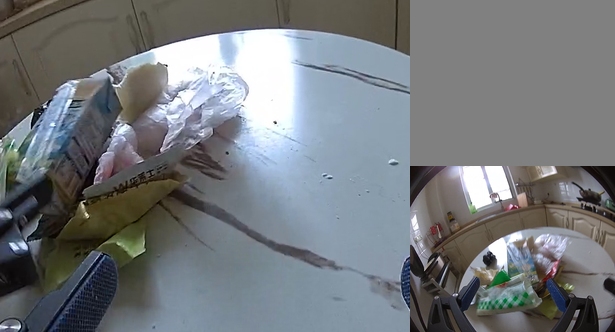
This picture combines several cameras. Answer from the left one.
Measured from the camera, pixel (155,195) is 22.6 centimeters away.
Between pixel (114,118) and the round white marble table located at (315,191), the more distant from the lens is pixel (114,118).
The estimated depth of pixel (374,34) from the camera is 97.5 centimeters.
